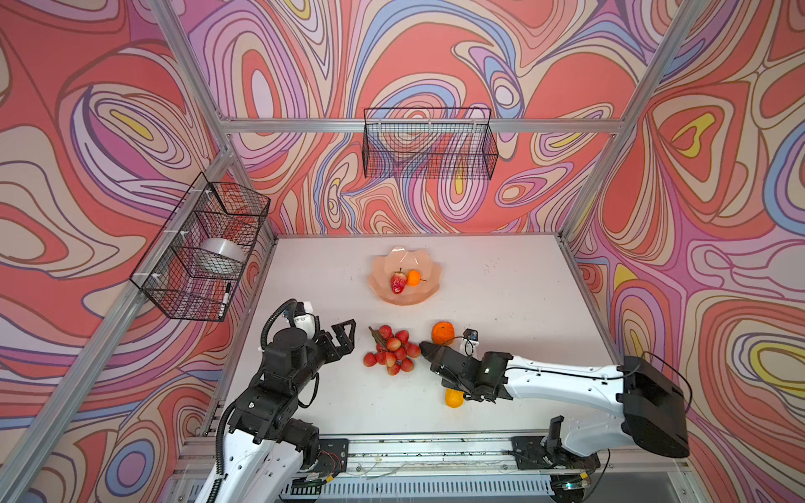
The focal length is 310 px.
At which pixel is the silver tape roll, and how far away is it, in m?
(221, 255), 0.716 m
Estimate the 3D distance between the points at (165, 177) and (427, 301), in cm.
77.6
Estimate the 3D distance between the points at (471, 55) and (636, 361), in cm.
80.7
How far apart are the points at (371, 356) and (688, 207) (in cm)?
87.7
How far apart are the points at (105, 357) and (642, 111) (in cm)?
139.3
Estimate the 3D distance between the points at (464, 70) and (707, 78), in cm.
54.9
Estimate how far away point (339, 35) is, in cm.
78.0
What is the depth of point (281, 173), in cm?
106.2
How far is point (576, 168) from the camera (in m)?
1.069
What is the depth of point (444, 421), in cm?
80.2
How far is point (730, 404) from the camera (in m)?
0.634
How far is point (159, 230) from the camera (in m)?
0.659
